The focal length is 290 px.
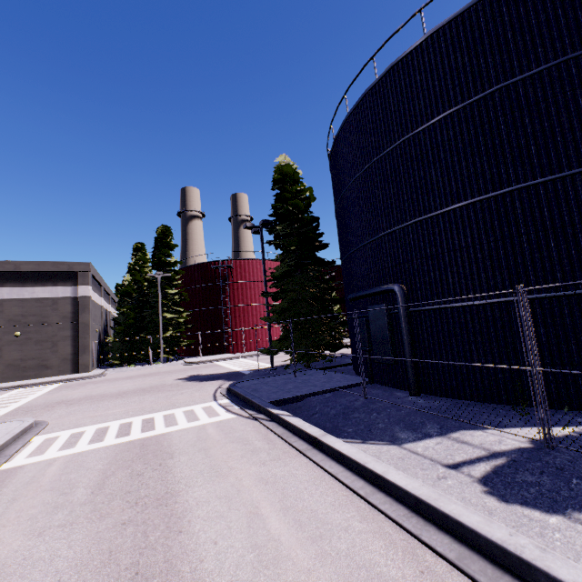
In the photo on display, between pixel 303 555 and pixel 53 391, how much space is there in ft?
75.7

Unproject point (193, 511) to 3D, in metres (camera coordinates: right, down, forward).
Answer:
(-1.62, 3.66, 4.83)

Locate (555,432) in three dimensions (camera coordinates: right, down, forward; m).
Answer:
(5.67, 3.04, 6.25)

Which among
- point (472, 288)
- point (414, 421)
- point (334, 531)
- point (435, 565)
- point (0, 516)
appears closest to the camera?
point (435, 565)

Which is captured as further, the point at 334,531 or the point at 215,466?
the point at 215,466

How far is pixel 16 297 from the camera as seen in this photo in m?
26.8

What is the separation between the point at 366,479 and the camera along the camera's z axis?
518 cm

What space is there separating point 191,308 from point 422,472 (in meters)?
36.8

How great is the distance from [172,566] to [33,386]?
27403 mm

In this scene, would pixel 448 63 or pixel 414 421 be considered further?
pixel 448 63

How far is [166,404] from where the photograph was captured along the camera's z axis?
504 inches

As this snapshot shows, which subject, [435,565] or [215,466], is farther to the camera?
[215,466]

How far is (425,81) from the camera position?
10.0 meters

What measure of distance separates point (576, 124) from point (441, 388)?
27.0 feet

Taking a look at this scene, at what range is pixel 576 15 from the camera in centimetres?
775

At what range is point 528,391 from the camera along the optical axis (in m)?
7.93

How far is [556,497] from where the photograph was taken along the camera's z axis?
14.8 ft

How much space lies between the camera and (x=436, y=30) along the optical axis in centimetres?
976

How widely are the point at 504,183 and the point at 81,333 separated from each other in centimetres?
3398

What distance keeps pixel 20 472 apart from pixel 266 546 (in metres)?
7.03

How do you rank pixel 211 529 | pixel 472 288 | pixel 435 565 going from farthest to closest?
pixel 472 288, pixel 211 529, pixel 435 565

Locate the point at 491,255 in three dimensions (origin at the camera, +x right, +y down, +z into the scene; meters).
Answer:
(5.91, -1.03, 8.57)

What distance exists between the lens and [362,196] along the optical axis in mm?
12781
